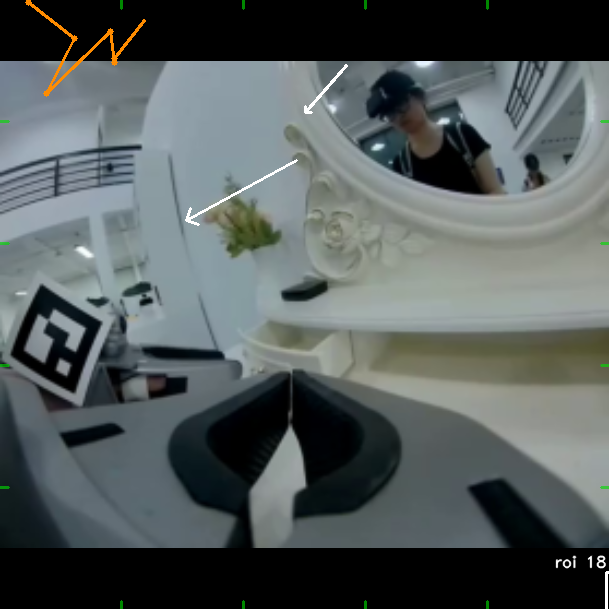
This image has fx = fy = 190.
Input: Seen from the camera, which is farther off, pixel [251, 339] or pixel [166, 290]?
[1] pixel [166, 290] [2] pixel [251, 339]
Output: 1
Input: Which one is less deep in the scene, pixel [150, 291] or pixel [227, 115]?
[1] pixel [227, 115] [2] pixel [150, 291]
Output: 1
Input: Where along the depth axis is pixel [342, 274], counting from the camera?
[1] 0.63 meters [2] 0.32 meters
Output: 2
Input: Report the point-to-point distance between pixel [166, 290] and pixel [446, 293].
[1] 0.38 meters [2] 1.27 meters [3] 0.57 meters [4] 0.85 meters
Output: 2
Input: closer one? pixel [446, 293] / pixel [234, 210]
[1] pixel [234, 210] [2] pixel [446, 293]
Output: 2
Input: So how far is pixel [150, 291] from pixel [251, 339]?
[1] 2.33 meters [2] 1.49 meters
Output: 1
